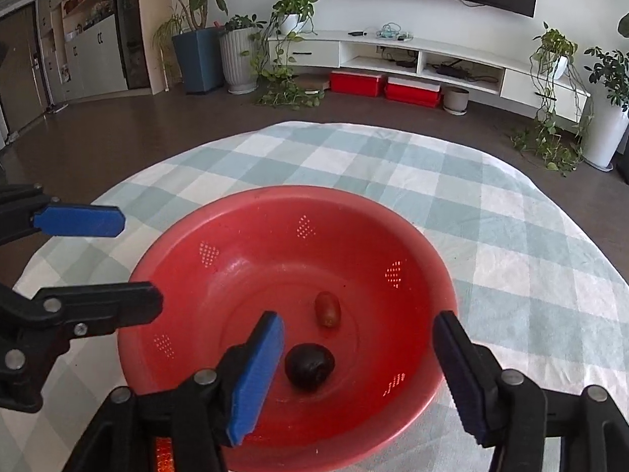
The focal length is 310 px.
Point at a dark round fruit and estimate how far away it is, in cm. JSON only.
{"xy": [309, 365], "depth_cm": 16.5}
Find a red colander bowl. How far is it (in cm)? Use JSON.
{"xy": [255, 251], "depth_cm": 23.4}
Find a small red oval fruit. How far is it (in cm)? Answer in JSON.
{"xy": [327, 309], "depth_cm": 20.3}
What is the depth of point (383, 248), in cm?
21.5
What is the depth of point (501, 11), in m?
1.398
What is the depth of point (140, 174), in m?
0.347
